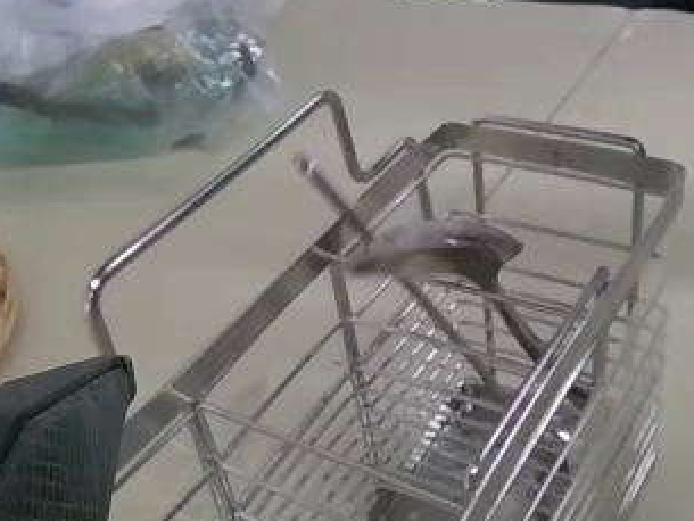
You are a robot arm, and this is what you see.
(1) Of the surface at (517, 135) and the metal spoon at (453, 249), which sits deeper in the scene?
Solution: surface at (517, 135)
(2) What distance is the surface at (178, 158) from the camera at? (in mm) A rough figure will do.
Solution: 602
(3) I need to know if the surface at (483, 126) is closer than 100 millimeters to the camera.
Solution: No
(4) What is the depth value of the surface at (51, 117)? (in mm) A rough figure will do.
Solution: 569
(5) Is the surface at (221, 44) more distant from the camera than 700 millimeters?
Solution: No
